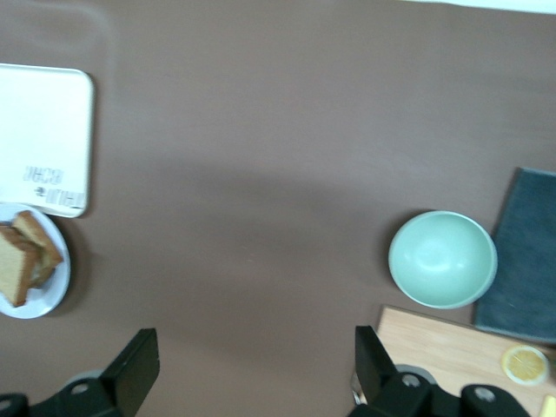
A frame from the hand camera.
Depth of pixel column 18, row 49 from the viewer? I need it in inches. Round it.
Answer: It's about 24in away.
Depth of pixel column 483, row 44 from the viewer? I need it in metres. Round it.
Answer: Roughly 0.46m.
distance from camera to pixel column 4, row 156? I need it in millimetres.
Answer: Its depth is about 648mm.
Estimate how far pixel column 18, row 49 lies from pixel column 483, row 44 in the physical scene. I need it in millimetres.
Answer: approx 788mm
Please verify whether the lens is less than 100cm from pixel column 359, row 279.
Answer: Yes
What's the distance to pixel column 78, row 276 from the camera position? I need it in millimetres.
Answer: The camera is 640mm from pixel column 78, row 276.
